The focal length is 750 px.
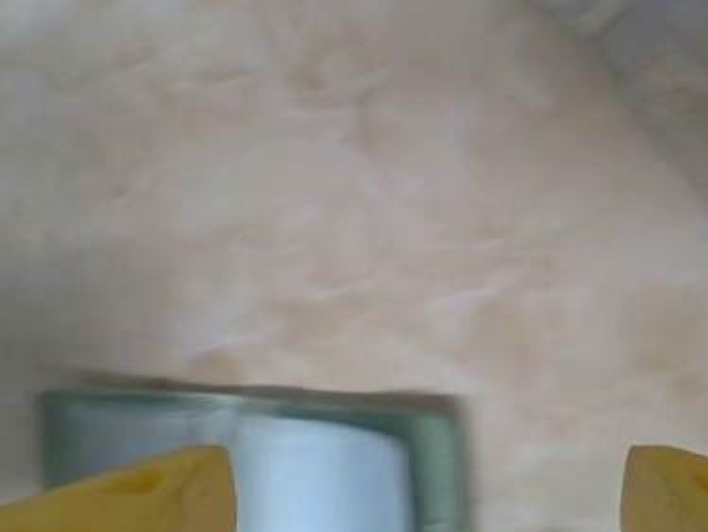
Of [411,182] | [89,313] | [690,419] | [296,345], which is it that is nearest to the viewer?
[690,419]

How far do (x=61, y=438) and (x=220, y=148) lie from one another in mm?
118

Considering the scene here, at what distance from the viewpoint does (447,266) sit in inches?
8.18

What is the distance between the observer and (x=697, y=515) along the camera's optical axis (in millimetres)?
71

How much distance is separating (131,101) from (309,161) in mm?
77

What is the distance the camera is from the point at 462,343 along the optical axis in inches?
8.15

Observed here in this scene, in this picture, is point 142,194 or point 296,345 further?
point 142,194

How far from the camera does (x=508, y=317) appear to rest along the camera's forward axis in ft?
0.655

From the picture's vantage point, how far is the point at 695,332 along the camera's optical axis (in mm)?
176

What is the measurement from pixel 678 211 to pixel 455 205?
0.059 m

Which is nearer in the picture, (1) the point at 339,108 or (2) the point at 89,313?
(1) the point at 339,108

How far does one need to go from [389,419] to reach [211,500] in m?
0.132

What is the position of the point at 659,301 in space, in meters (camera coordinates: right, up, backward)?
(0.076, -0.009, -0.180)

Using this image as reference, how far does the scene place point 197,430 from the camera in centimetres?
25.0

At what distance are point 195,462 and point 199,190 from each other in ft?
0.564

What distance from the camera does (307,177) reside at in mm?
229

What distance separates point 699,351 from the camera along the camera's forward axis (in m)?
0.176

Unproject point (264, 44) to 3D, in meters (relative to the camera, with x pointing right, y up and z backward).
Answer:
(-0.028, 0.070, -0.234)

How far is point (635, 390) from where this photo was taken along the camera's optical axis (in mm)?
184

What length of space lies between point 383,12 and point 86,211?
0.134 meters

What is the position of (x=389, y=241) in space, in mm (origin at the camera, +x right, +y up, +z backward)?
(10, 7, -216)

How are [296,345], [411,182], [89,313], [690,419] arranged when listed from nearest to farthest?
1. [690,419]
2. [411,182]
3. [296,345]
4. [89,313]

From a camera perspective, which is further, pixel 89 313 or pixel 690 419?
pixel 89 313
